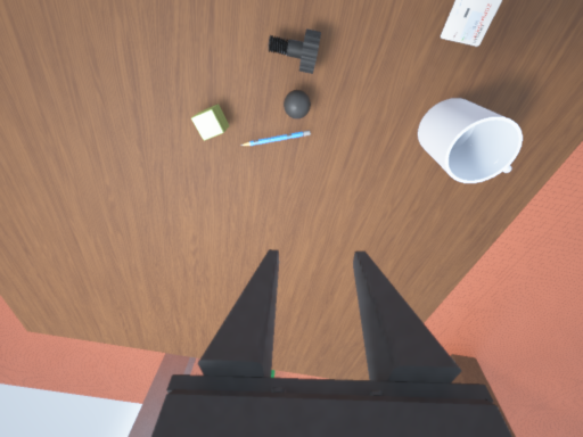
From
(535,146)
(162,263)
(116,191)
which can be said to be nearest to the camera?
(535,146)

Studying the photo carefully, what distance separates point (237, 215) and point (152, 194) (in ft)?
0.566

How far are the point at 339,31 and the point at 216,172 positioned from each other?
294 mm

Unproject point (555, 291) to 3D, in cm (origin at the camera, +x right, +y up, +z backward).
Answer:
(189.0, -52.7, -186.9)

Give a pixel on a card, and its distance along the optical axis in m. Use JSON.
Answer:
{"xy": [469, 21], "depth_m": 0.334}

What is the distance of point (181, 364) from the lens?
2304 millimetres

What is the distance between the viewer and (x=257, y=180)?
0.487 metres

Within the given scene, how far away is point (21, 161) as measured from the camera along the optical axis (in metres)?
0.494

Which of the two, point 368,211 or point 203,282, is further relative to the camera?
point 203,282

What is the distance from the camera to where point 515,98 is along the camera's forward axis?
382 millimetres

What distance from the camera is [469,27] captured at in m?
0.338

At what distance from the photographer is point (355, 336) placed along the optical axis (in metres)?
0.767

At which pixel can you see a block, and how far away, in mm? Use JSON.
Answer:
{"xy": [211, 122], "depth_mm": 393}

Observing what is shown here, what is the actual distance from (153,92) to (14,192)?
40.5cm

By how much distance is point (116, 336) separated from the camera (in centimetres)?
85.2

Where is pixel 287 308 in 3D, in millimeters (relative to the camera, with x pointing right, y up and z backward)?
(-11, -247, -710)

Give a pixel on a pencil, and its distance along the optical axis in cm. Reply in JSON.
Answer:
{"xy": [278, 138], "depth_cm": 43.1}

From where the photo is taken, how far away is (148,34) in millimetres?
364

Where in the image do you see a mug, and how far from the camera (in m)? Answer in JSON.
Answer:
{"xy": [475, 145], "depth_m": 0.395}

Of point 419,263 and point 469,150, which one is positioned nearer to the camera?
point 469,150

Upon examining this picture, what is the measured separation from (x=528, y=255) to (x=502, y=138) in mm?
1876

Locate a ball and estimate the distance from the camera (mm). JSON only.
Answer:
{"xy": [297, 104], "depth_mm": 368}

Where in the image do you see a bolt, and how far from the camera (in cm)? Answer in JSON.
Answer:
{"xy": [298, 49], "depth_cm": 33.5}
